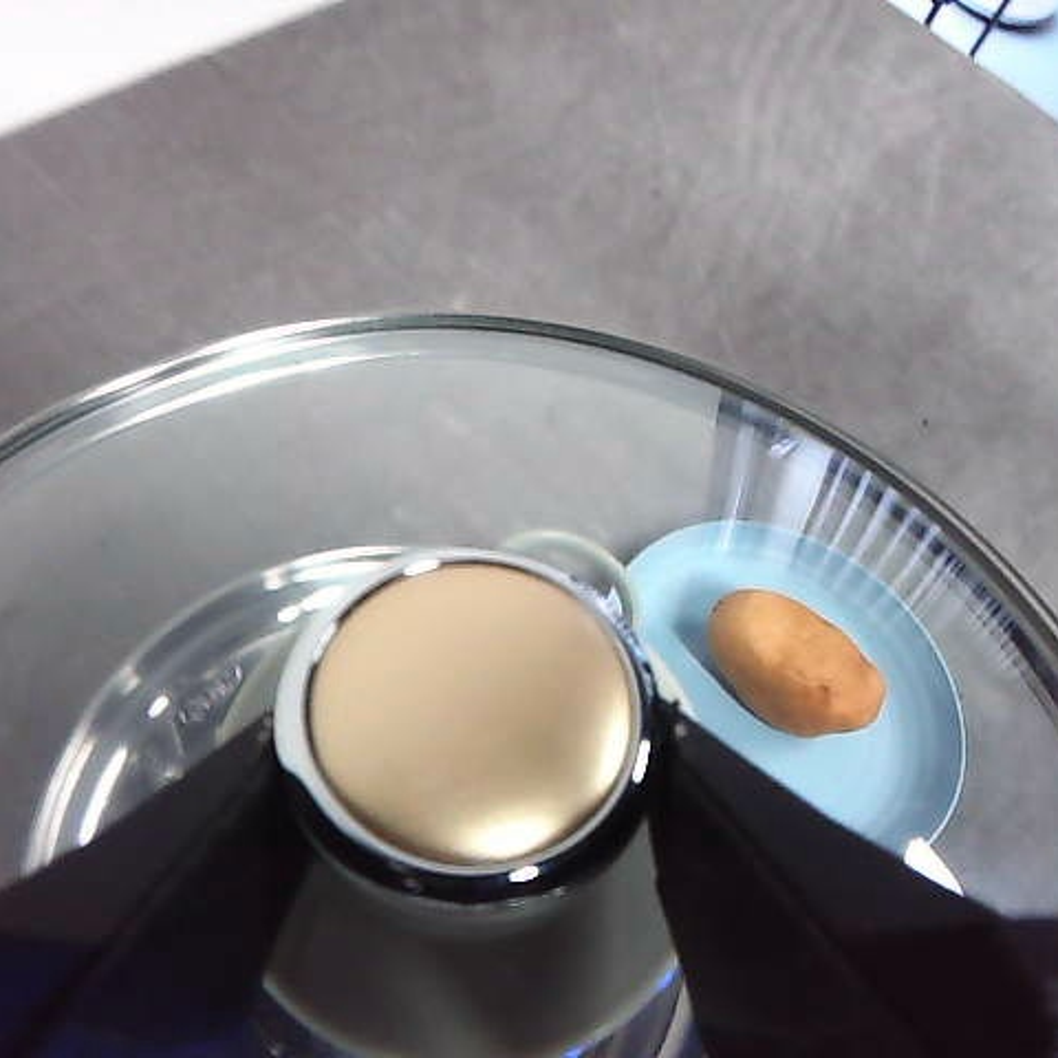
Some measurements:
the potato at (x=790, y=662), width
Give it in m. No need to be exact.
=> 0.06 meters wide.
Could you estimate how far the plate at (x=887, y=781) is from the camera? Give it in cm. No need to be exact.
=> Its depth is about 53 centimeters.
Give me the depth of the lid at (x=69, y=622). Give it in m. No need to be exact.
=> Close to 0.48 meters.
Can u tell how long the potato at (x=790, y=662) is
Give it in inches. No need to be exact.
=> It measures roughly 4 inches.
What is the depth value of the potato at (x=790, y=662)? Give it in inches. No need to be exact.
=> Maybe 19 inches.
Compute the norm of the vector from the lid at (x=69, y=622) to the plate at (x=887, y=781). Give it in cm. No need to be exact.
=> Roughly 42 centimeters.
